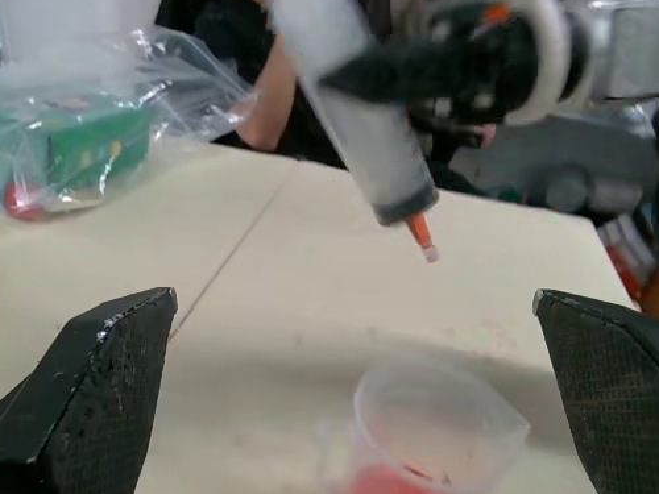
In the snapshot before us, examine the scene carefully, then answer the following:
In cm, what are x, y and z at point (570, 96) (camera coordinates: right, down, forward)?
(11.3, -7.0, 25.0)

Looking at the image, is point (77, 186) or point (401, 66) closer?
point (401, 66)

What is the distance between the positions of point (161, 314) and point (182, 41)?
2.104 feet

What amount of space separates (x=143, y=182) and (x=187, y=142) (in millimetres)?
112

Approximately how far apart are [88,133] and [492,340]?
1.349ft

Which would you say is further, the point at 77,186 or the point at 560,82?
the point at 77,186

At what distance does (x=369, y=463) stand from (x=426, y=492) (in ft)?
0.102

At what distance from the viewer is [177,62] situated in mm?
641

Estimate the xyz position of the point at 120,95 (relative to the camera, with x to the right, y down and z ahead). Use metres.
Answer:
(-0.233, -0.169, 0.572)

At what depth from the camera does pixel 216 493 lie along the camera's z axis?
10.34 inches

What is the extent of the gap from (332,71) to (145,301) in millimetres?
178

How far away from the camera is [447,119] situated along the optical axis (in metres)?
0.248

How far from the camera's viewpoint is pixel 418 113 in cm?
25.2

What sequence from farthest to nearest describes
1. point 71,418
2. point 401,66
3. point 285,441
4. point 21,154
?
point 21,154 > point 285,441 > point 401,66 > point 71,418

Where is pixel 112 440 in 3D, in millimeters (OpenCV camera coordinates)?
(-29, 26, 68)

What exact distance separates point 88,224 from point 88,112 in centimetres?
12.0

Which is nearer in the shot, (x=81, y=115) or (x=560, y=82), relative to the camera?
(x=560, y=82)

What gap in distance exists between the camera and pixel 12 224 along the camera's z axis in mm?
451

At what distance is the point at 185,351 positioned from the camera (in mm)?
352

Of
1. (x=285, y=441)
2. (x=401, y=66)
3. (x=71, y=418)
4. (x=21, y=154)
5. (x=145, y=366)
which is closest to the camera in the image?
(x=71, y=418)

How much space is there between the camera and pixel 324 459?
0.290 metres

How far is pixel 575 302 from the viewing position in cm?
8.8

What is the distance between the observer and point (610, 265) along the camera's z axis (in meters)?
0.581
